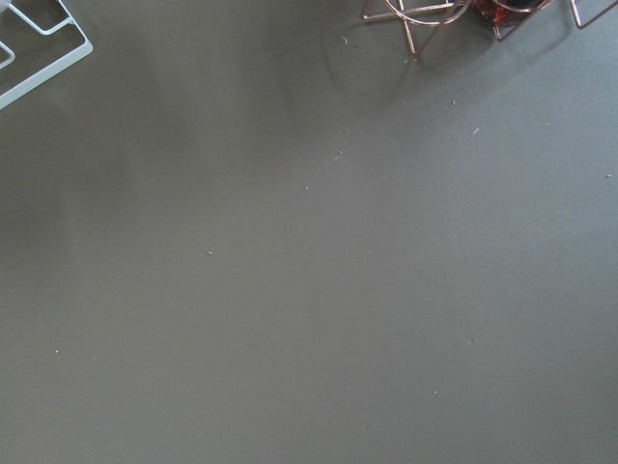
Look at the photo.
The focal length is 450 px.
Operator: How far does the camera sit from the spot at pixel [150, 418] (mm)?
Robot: 379 mm
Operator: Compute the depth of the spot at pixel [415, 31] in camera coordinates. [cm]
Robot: 42.8 cm
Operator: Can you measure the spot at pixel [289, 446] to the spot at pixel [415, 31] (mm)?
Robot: 398 mm
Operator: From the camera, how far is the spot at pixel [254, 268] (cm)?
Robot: 39.7 cm
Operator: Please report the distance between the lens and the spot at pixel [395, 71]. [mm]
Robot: 424 mm
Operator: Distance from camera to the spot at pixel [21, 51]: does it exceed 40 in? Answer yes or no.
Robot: No
